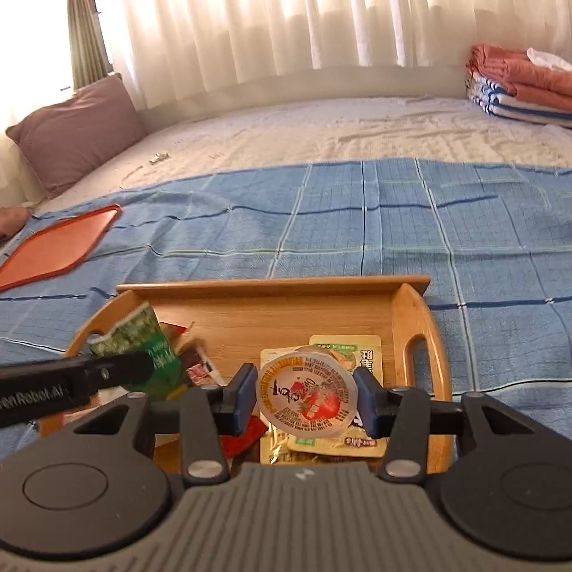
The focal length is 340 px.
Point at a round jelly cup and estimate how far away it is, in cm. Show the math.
Location: (307, 396)
Endpoints: (306, 438), (308, 346)
Size in the image = √((308 − 306)² + (438 − 346)²) = 92 px
Physical size ≈ 3.7 cm
Distance = focal length × physical size / size in the image = 340 × 3.7 / 92 = 13.7 cm
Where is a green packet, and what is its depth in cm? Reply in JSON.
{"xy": [141, 341], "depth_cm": 19.8}
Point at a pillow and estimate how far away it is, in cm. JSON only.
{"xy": [78, 132], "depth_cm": 105.5}
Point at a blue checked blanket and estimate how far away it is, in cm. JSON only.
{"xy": [492, 255], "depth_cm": 37.2}
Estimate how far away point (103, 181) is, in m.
0.951
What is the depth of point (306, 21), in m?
1.063
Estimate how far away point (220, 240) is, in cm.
48.8
